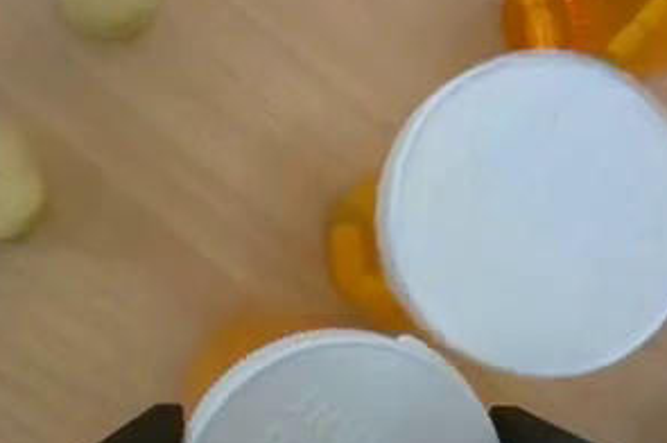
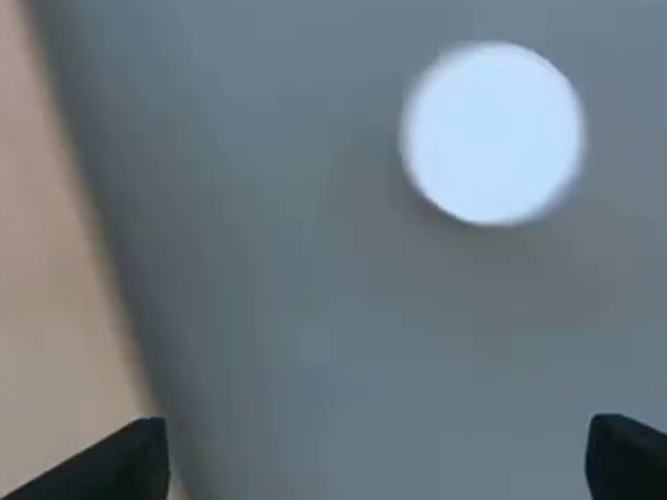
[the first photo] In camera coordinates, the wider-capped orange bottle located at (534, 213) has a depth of 3.2 inches.
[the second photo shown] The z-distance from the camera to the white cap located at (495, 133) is 7.3 inches.
